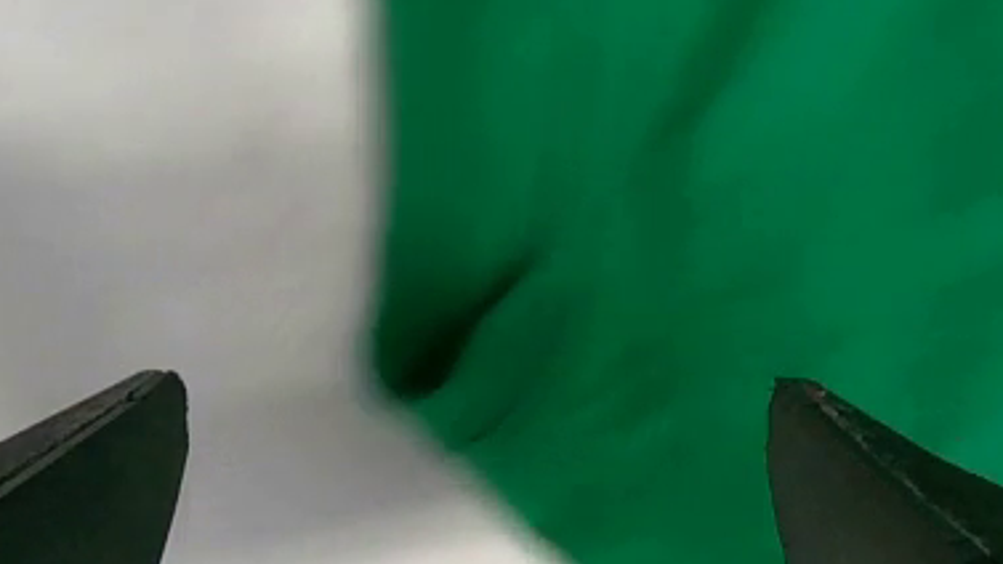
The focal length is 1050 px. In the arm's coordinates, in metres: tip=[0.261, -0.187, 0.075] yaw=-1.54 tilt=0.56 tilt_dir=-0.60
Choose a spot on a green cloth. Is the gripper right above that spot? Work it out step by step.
Green cloth: at (892, 43)
Going straight down, the gripper lands at: (385, 259)
Offset right in the image ≈ 0.096 m
Offset up in the image ≈ 0.035 m
Image right, in the arm's axes = (cos(yaw), sin(yaw)) = (cos(-1.54), sin(-1.54)) = (0.031, -1.000)
Image up, in the arm's axes = (-sin(yaw), cos(yaw)) = (1.000, 0.031)
Move = offset right × image right + offset up × image up = 0.096 × (0.031, -1.000) + 0.035 × (1.000, 0.031) = (0.038, -0.095) m
New position = tip + move = (0.261, -0.187) + (0.038, -0.095) = (0.299, -0.282) m
Distance to move = √(0.038² + (-0.095)²) = 0.102 m
Lined up (within 0.02 m)? 0.102 ≥ 0.02, so no
